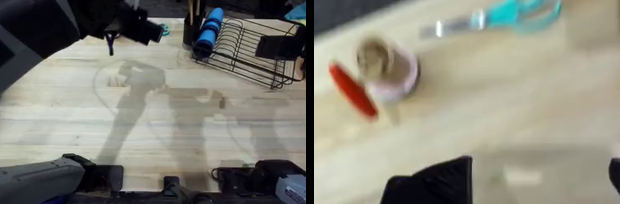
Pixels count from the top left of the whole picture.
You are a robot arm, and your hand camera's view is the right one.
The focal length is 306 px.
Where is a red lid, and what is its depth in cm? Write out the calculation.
Location: (351, 90)
Opposite edges: (329, 67), (376, 114)
Size in the image = √((376 − 329)² + (114 − 67)²) = 66 px
Physical size ≈ 7.0 cm
Distance from the camera = focal length × physical size ÷ size in the image = 306 × 7.0 ÷ 66 = 32.5 cm
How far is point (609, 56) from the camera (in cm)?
41.6
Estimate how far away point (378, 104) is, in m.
0.458
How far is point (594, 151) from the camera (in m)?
0.396
